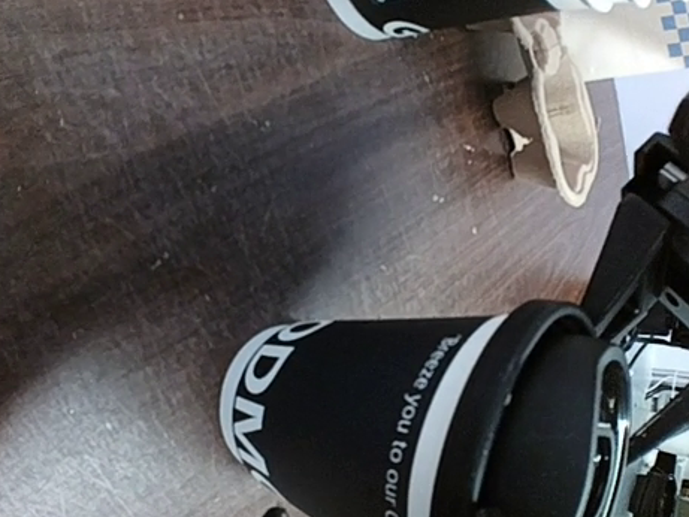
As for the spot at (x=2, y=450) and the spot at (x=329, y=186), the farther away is the spot at (x=329, y=186).
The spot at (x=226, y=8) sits 17.0 cm from the camera.
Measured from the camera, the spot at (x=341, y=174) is 21.4 cm away.
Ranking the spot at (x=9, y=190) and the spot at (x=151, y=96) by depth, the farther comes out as the spot at (x=151, y=96).
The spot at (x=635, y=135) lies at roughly 60.3 cm from the camera.
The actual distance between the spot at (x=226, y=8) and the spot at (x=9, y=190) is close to 10.2 cm.
